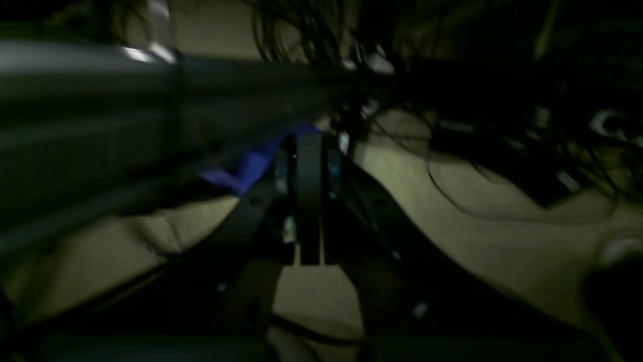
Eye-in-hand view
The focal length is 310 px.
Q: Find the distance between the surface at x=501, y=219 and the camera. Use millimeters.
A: 865
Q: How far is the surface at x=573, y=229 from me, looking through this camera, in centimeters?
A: 80.2
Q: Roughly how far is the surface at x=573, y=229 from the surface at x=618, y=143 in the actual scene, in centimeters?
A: 26.8
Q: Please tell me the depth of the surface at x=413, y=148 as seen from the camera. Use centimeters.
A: 88.4
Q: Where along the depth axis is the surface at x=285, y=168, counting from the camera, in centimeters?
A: 9.2
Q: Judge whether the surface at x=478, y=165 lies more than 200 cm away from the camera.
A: No.
